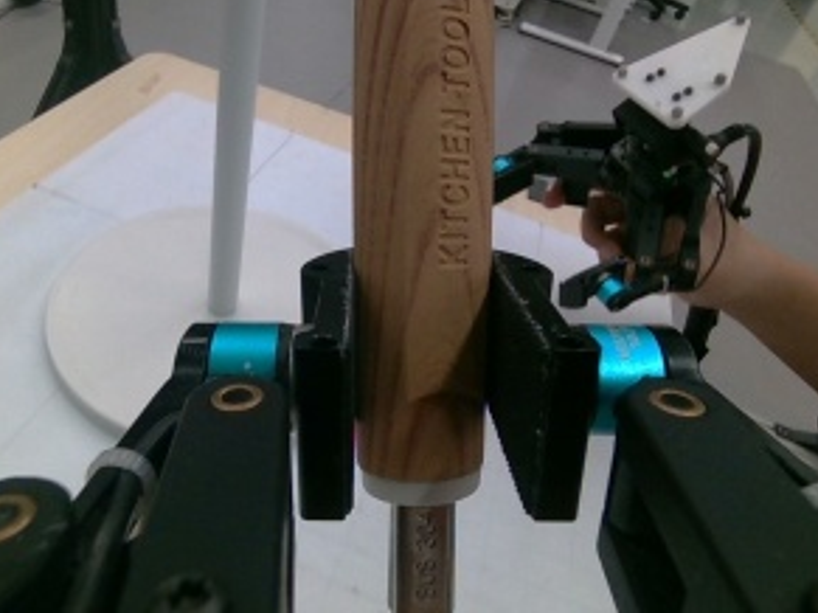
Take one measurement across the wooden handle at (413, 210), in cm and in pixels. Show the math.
Actual size ≈ 2.0 cm
Endpoints: (355, 210), (490, 210)
Size in the image = 490 - 355 = 135 px
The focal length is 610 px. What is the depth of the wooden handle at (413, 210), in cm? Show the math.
Distance from the camera = focal length · actual size / size in the image = 610 · 2.0 / 135 = 9.0 cm
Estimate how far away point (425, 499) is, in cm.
9.2
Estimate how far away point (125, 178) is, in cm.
48.8
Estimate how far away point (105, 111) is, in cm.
57.9
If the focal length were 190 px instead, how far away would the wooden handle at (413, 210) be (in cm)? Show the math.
Distance from the camera = focal length · actual size / size in the image = 190 · 2.0 / 135 = 2.8 cm
